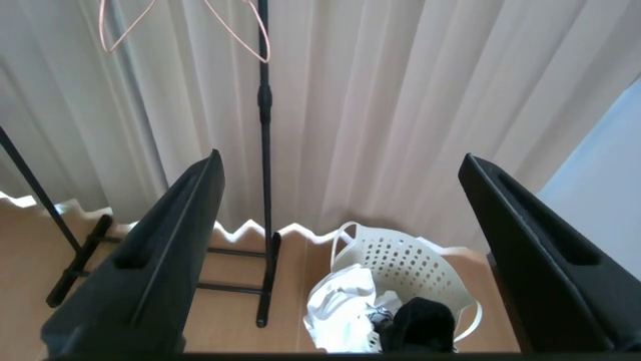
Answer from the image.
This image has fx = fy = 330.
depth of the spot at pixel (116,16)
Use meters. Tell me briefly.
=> About 0.8 metres.
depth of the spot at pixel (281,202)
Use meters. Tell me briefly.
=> About 1.3 metres.
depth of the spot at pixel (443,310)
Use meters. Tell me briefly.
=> About 0.9 metres.
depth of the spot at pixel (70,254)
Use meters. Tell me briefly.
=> About 1.3 metres.
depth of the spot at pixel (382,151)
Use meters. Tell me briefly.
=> About 1.1 metres.
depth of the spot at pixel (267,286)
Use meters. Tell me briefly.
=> About 1.3 metres.
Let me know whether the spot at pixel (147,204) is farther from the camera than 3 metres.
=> No.
